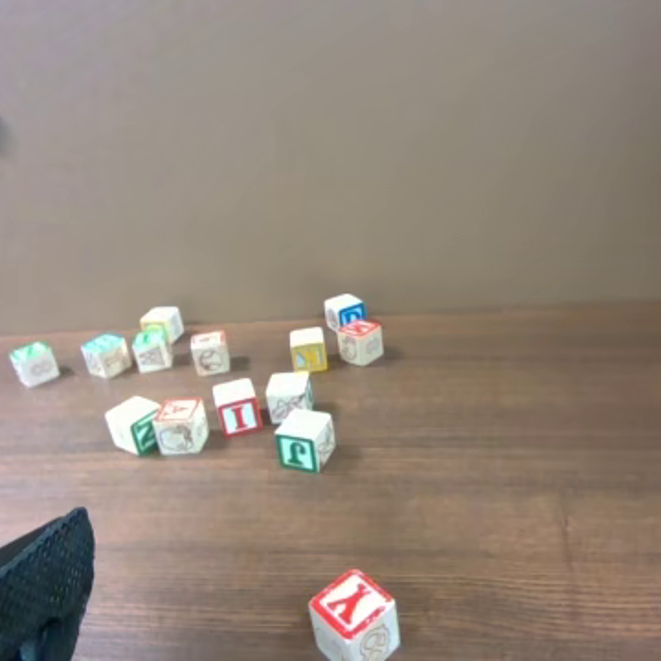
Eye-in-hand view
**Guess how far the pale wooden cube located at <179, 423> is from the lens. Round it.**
0.44 meters

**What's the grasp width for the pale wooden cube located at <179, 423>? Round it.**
0.04 meters

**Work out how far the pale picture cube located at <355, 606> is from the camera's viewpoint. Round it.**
0.27 meters

